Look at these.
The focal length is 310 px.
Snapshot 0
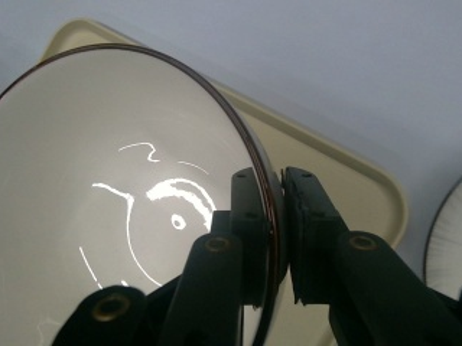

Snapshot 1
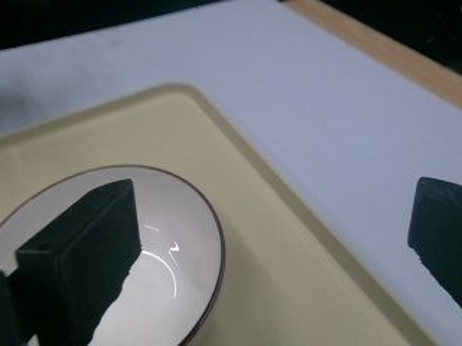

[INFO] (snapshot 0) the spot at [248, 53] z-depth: 27.3cm.
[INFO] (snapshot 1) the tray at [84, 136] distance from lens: 29.6cm.
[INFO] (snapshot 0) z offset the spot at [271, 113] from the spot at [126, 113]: 12.8cm.
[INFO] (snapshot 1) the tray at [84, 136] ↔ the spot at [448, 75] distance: 43.7cm.
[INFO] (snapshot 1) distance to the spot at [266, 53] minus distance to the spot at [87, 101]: 5.8cm.
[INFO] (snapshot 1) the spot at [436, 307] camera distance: 19.3cm.
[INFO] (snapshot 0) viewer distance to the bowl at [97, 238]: 15.7cm.
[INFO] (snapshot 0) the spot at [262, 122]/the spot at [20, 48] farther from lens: The spot at [20, 48].
